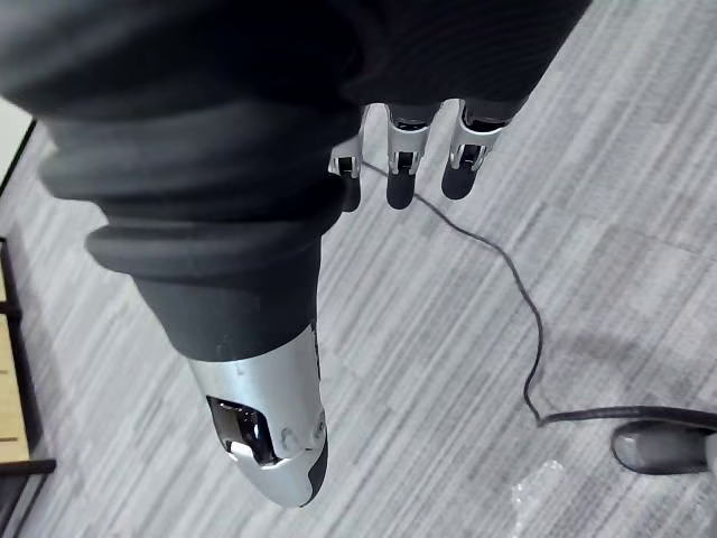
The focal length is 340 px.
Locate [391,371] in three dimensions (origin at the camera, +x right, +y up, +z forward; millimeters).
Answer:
(84, -182, 679)

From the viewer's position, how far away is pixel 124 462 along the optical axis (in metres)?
1.110

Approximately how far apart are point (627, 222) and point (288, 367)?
0.681m

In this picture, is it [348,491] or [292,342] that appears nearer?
[292,342]

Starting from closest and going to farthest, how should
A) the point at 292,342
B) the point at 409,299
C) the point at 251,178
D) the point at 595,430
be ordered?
the point at 251,178, the point at 292,342, the point at 595,430, the point at 409,299

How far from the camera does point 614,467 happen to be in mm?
489

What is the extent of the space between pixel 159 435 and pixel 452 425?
921mm

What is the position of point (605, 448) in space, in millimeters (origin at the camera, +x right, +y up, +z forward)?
(379, -249, 498)

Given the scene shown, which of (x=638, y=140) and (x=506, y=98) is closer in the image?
(x=506, y=98)

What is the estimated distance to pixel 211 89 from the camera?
0.128 feet

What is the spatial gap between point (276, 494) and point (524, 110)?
81.2 centimetres

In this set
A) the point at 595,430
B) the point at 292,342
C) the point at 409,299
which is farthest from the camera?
the point at 409,299

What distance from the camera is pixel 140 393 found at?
1185 millimetres

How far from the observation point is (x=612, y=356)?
522 mm

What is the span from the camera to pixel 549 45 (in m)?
0.061

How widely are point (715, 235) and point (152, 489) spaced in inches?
55.07

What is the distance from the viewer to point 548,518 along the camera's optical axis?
50.7cm

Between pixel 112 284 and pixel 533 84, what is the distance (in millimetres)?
1925

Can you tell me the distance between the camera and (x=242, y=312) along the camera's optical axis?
2.37 inches

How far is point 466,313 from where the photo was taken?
0.635 meters

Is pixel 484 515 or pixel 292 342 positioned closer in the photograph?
pixel 292 342

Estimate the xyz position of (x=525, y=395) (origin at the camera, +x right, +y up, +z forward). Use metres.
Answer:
(0.292, -0.189, 0.561)

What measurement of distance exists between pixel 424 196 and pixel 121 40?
2.510 ft
